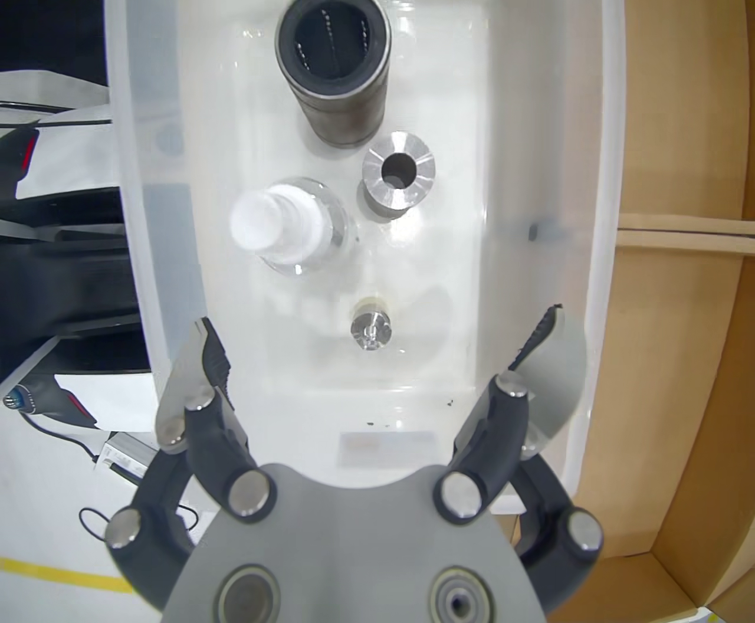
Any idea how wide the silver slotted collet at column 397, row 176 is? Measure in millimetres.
~39 millimetres
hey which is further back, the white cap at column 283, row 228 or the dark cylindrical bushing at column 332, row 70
The dark cylindrical bushing
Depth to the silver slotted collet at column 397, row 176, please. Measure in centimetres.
~15.8 centimetres
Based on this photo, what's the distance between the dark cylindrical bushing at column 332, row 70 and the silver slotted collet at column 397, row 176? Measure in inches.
~2.7 inches
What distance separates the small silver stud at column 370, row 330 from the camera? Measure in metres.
~0.176 metres
